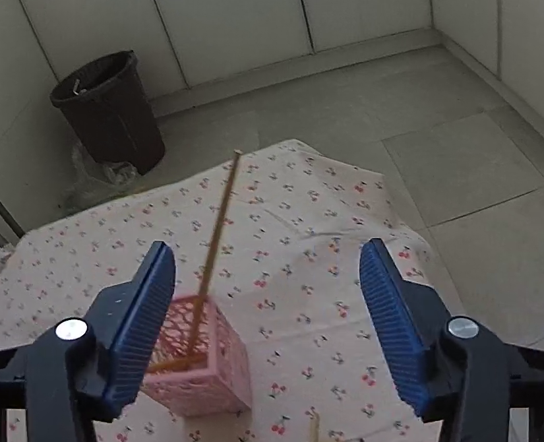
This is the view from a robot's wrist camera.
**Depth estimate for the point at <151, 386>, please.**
28.5 cm

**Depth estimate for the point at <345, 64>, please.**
121.2 cm

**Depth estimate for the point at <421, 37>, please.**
115.8 cm

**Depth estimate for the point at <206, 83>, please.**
120.7 cm

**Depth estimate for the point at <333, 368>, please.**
35.0 cm

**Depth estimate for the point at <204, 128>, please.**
118.9 cm

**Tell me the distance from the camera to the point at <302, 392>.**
34.3 cm

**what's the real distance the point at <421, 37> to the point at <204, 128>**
76.1 cm

